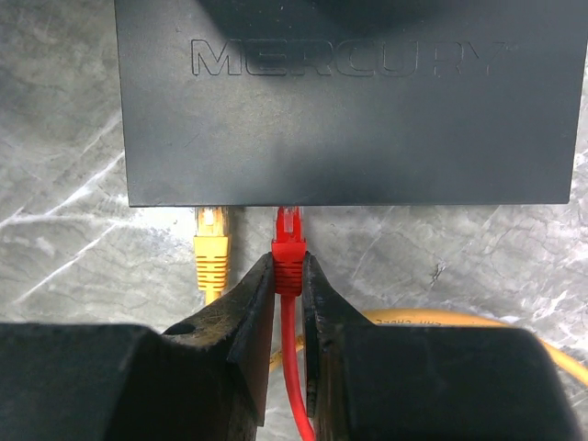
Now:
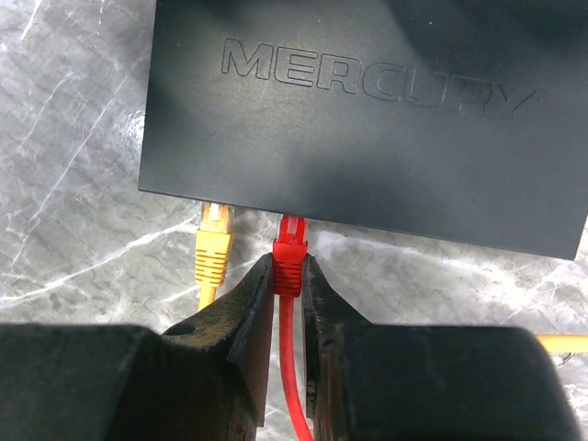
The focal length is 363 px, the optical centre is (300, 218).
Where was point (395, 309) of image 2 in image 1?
[256, 260]
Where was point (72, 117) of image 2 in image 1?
out of view
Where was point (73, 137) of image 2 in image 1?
out of view
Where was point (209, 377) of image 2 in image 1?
on the gripper
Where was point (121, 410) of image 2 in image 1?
on the gripper
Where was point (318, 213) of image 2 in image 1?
moved
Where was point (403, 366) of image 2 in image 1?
on the gripper
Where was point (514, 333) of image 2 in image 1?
on the gripper
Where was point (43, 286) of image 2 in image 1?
out of view
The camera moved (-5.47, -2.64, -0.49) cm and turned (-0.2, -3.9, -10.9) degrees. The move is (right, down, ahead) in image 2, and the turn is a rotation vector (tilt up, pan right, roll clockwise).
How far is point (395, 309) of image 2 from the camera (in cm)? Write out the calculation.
Same point in image 1: (256, 260)
Lens distortion: small
With the camera's turn undone = (256, 260) rotated by (0.2, 3.9, 10.9) degrees = (274, 252)
Parallax in x = 274 - 395 = -121 px
Pixels from centre = 274 - 300 = -26 px
Depth = (focal length * move right - pixels from centre * move ahead) / parallax = (363 * (-5.47) - (-26) * (-0.49)) / (-121) = (-1985.61 - 12.74) / (-121) = -1998.35 / (-121) = 16.5 cm
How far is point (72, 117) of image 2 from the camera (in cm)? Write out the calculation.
Same point in image 1: out of view, so can't triangulate
Depth ~ 15.9 cm
